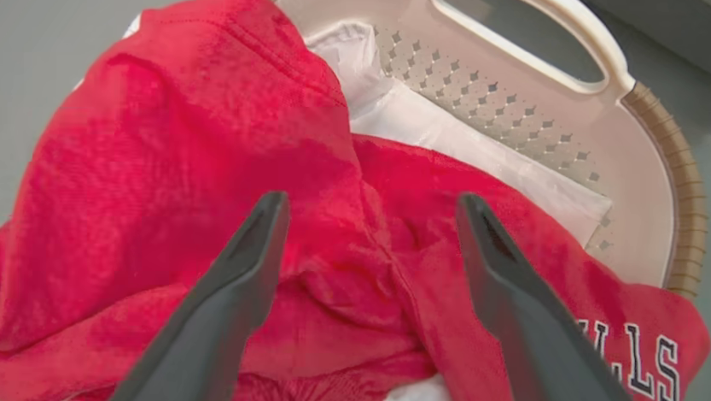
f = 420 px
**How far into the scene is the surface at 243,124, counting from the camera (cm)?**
18.3 cm

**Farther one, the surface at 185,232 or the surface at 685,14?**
the surface at 685,14

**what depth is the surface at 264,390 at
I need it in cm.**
15.7 cm

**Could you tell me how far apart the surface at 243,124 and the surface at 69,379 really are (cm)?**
11.4 cm

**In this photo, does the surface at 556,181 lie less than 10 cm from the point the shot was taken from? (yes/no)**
no

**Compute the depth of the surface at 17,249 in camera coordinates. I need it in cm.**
13.7 cm

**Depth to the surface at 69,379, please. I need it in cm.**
12.9 cm

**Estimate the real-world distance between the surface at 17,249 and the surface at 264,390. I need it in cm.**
10.0 cm

